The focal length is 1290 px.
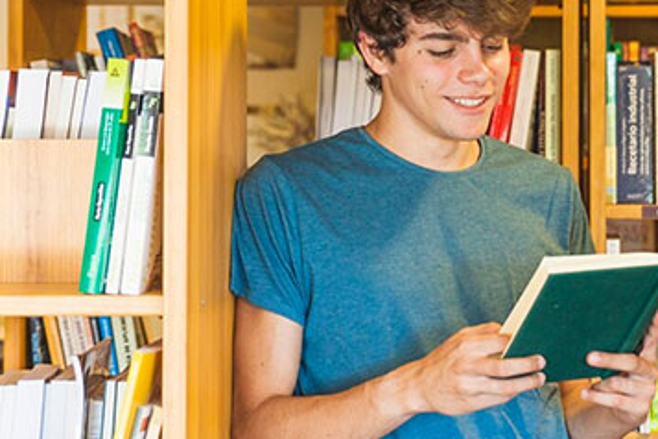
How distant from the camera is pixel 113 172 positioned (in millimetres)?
1343

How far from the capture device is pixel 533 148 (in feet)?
7.80

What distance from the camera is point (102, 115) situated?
1.35m

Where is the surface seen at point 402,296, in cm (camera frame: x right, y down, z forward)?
(9, 9, 159)

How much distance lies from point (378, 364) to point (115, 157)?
0.44m

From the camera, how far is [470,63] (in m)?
1.60

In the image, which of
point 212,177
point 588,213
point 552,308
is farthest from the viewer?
point 588,213

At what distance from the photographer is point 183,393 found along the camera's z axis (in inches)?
52.6

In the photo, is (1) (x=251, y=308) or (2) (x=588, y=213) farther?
(2) (x=588, y=213)

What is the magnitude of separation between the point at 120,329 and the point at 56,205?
977mm

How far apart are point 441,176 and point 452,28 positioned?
0.19 m

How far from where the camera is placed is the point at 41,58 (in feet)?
8.96

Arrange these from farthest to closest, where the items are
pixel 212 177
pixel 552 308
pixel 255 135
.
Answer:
pixel 255 135, pixel 212 177, pixel 552 308

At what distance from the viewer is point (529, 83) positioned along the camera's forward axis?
2.35 metres

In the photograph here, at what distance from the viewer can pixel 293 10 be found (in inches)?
189

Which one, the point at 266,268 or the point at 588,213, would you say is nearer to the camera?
the point at 266,268

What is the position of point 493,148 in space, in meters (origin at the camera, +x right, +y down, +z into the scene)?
(0.22, -0.10, 1.74)

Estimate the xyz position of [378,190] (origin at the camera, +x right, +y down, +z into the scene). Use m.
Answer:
(0.06, -0.04, 1.62)

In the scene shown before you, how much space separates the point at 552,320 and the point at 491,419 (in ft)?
1.06

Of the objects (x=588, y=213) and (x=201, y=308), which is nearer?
(x=201, y=308)

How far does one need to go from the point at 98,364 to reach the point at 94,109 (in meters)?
0.31

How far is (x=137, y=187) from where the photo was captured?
4.41 feet

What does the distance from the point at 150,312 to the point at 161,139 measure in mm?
183
